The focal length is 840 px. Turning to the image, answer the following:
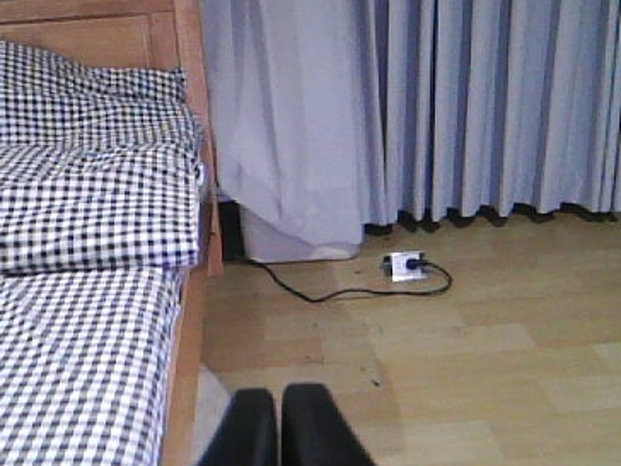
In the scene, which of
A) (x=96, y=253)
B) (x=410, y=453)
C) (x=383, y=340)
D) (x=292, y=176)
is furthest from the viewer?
(x=292, y=176)

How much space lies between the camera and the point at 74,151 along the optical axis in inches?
63.12

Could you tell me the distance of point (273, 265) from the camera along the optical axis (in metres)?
2.42

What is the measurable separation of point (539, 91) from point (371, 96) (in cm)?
50.6

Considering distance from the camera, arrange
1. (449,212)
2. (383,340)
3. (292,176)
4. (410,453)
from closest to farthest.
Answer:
(410,453) → (383,340) → (292,176) → (449,212)

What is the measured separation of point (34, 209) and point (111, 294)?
237 mm

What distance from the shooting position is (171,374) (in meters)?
1.13

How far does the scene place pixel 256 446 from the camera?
0.10 metres

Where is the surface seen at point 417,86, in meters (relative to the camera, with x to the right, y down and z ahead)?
(0.305, -0.421, 2.445)

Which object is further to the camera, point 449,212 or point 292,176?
point 449,212

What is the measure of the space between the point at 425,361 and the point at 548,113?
37.83 inches

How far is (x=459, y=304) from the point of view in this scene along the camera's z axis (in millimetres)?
2164

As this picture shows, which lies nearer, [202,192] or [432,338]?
[202,192]

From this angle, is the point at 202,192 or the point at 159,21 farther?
the point at 159,21

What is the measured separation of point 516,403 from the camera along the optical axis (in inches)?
69.18

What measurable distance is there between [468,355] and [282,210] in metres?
0.68

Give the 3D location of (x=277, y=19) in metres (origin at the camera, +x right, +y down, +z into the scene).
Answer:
(-0.086, -0.553, 2.196)

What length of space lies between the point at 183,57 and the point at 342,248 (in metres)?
0.70

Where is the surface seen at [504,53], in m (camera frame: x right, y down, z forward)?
(0.550, -0.511, 2.450)

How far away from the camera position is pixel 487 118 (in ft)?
8.25

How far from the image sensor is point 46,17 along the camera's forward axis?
2061mm

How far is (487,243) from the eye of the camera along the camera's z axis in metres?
2.51

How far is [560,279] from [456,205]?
1.508ft
